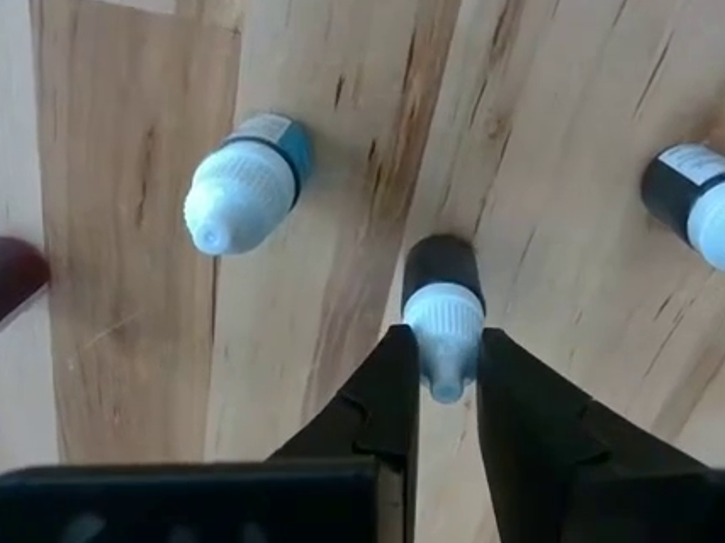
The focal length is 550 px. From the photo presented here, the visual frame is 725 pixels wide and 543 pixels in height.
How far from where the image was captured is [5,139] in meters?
0.133

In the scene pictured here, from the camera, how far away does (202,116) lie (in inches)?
5.02

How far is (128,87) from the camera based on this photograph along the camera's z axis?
126 millimetres

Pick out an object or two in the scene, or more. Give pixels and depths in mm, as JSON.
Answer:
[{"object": "blue-bodied bottle", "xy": [252, 182], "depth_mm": 96}]

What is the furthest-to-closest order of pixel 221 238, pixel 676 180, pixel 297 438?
1. pixel 676 180
2. pixel 221 238
3. pixel 297 438

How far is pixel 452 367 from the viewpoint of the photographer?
10.0cm

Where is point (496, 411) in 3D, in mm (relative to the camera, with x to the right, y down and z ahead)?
(22, 22, 87)

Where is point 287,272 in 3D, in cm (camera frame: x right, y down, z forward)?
(-1.9, 0.0, 14.5)

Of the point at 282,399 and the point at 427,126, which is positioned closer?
the point at 427,126

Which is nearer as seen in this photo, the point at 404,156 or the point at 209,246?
the point at 209,246

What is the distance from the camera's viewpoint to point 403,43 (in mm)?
117

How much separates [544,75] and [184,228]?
0.093 metres

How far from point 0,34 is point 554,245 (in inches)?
5.27

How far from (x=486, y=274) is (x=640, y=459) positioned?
8.6cm

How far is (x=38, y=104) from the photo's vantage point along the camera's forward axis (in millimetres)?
129

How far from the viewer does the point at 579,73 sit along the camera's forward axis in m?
0.117

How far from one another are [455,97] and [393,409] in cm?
7.8

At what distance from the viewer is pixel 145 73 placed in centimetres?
12.4
